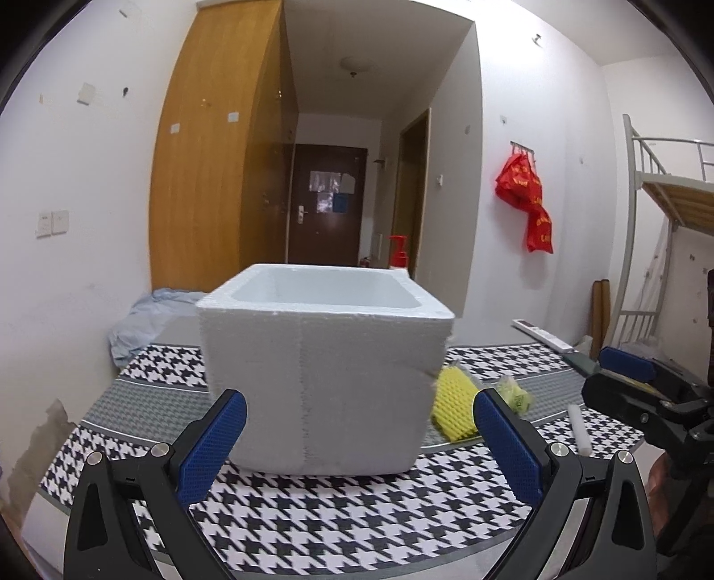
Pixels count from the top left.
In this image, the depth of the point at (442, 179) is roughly 6 ft.
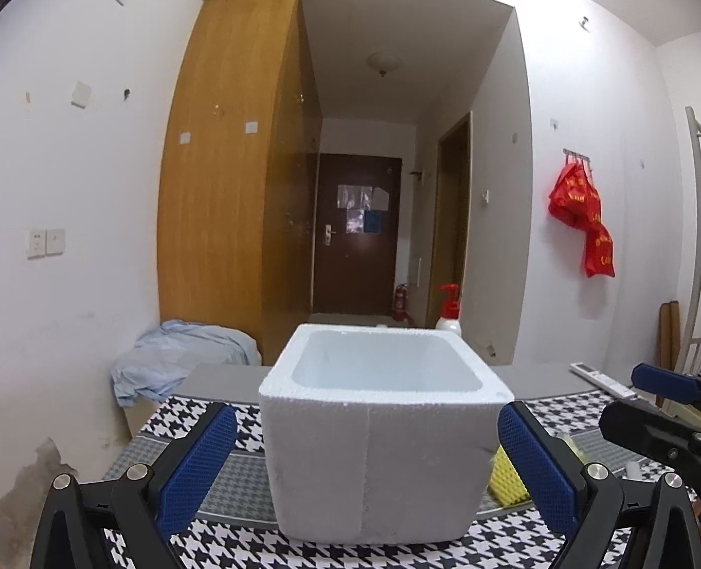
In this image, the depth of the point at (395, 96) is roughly 10 ft.
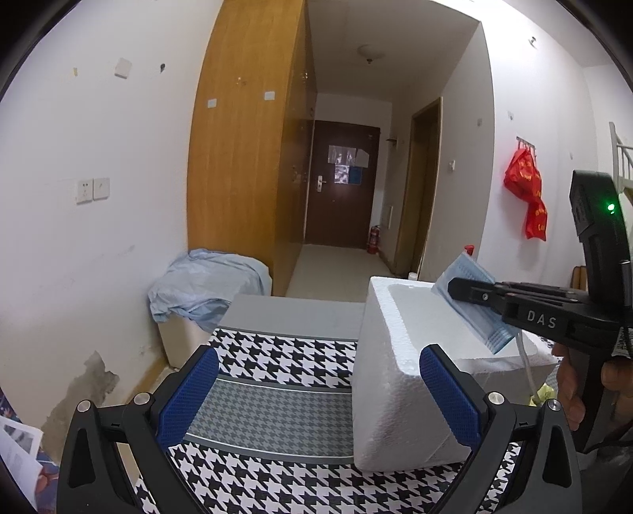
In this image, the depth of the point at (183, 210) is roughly 4 ft.
